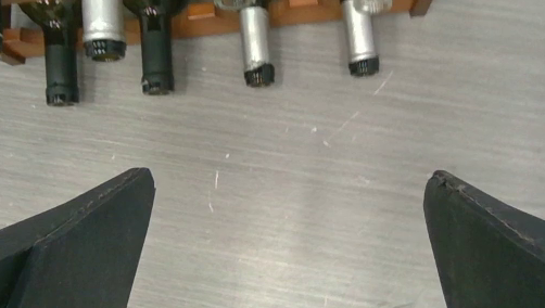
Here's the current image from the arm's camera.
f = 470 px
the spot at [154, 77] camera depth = 16.9 inches
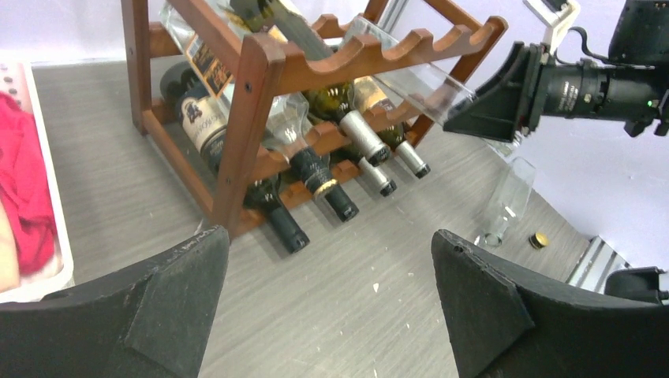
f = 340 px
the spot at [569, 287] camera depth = 3.2 inches
